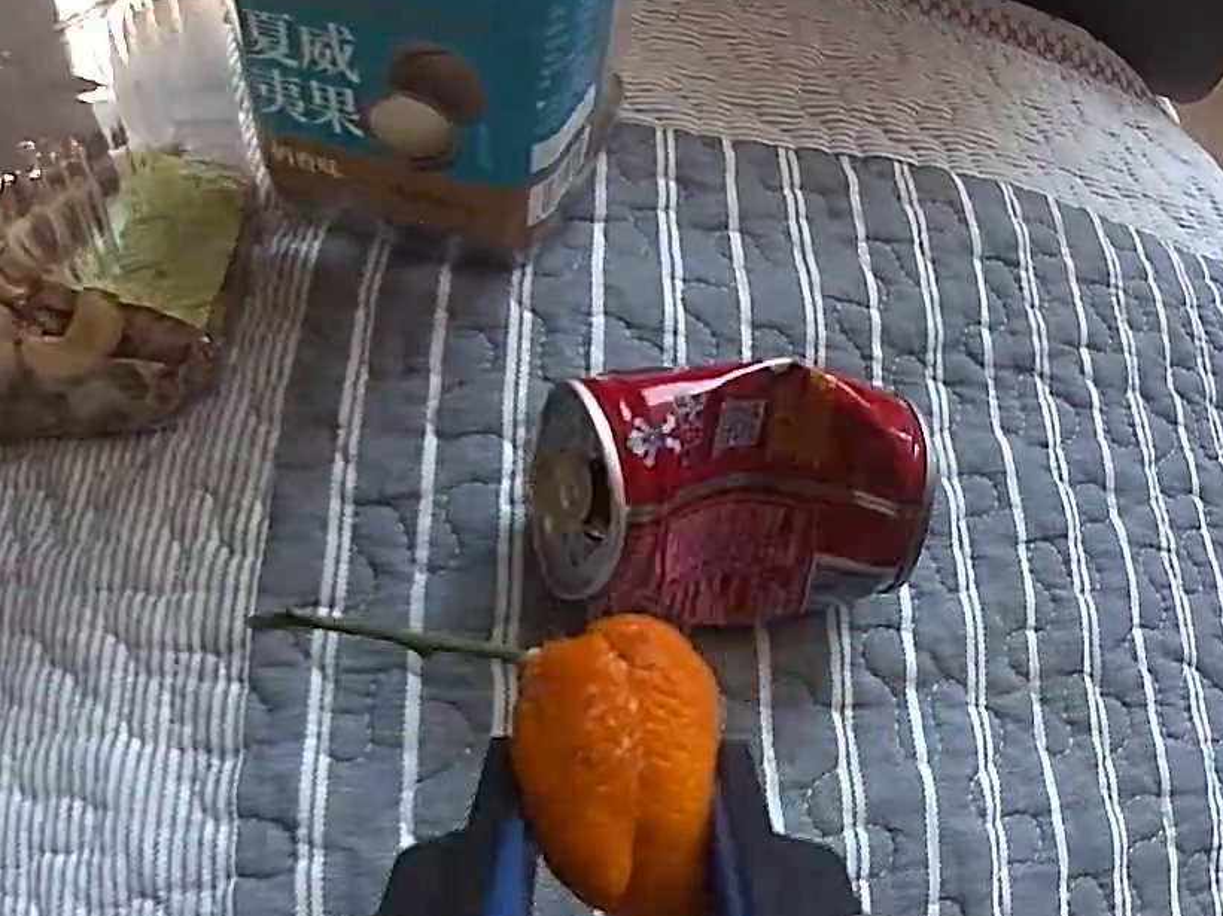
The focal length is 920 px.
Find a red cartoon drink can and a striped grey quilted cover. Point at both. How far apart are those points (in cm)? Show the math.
Red cartoon drink can: at (726, 495), depth: about 18.9 cm
Striped grey quilted cover: at (1173, 717), depth: about 24.1 cm
Offset across the image: about 16.3 cm
Depth offset = 24.1 - 18.9 = 5.2 cm
Total distance = sqrt(offset across the image^2 + depth offset^2) = sqrt(16.3^2 + 5.2^2) = 17.1 cm
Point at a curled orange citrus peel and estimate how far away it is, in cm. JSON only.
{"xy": [618, 709], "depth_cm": 10.0}
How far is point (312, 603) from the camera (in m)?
0.208
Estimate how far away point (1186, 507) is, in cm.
27.3
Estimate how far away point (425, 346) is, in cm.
23.9
